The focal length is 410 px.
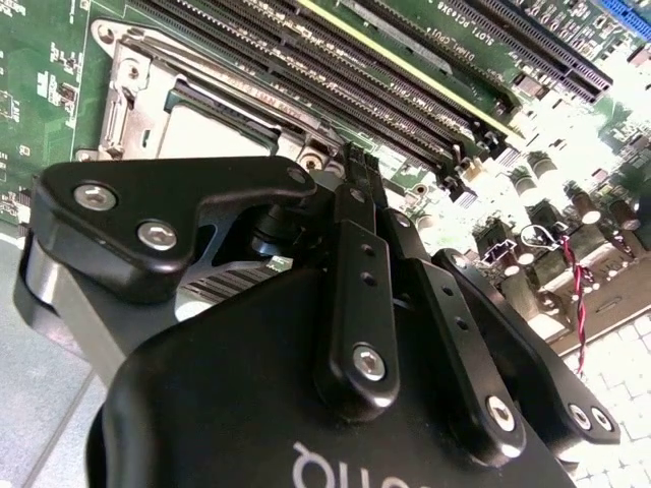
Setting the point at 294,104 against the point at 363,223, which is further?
the point at 294,104

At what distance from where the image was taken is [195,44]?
0.135 meters

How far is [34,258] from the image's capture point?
7.6 cm

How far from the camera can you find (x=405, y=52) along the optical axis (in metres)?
0.129

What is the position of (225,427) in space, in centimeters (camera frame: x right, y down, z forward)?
(-1.4, 2.6, 5.6)

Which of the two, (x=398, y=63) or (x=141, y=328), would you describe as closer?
(x=141, y=328)

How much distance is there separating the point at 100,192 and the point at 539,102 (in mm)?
138

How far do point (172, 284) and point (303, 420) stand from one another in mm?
35

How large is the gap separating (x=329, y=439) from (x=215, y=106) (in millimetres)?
124

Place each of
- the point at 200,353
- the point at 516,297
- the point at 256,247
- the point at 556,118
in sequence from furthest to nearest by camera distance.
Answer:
1. the point at 516,297
2. the point at 556,118
3. the point at 256,247
4. the point at 200,353

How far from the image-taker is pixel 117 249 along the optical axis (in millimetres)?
69

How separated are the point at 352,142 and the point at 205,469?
0.126 meters

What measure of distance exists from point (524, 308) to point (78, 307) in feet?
0.556

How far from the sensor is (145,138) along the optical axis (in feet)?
0.508

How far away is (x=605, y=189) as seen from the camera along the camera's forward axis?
0.517 ft

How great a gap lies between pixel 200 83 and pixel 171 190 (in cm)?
7.1

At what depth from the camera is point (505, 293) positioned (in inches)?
7.52

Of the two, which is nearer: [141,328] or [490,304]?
[141,328]

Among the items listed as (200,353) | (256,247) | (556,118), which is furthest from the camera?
(556,118)

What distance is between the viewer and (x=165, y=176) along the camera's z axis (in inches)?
3.53

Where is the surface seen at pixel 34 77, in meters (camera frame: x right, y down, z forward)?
(-0.109, -0.062, 0.150)

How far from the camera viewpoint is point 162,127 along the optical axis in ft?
0.496

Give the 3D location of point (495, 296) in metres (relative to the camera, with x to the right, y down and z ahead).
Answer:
(0.051, 0.016, 0.118)
